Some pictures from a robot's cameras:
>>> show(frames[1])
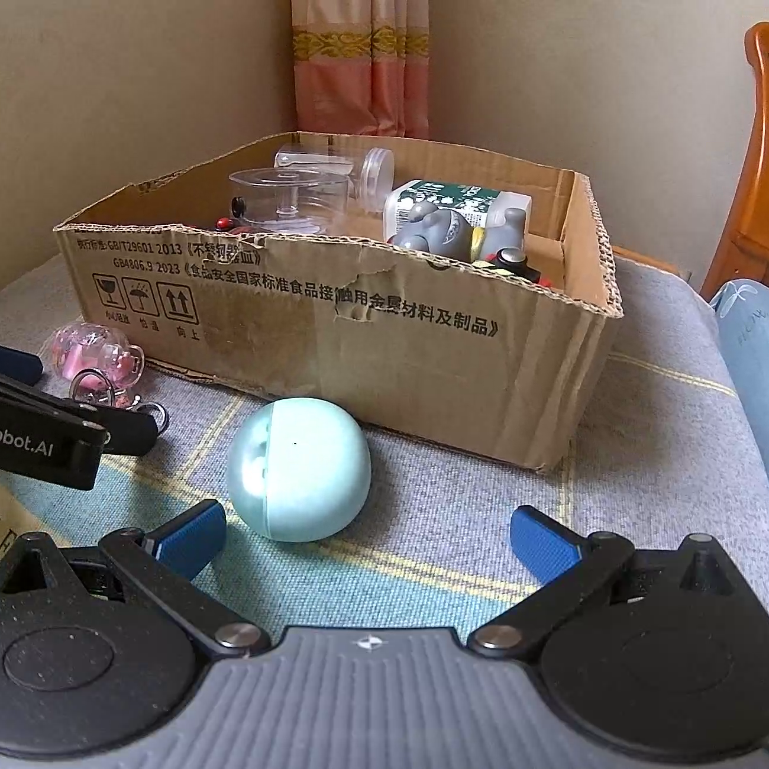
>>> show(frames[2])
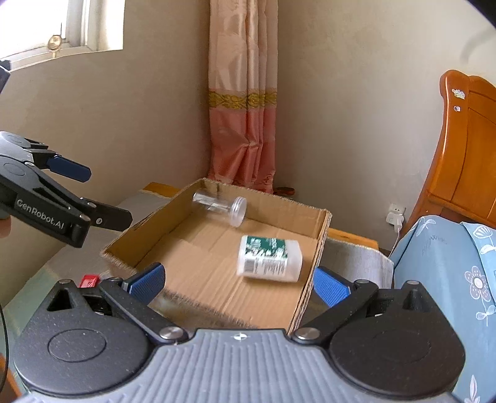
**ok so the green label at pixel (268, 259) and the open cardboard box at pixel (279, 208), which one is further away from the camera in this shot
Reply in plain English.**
That would be the open cardboard box.

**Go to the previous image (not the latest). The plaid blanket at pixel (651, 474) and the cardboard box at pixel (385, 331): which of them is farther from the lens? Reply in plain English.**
That would be the plaid blanket.

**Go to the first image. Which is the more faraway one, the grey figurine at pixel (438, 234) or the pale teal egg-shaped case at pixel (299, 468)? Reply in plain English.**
The grey figurine, it's more distant.

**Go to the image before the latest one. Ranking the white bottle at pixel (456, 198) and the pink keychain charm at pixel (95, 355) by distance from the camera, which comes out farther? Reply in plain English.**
The more distant is the white bottle.

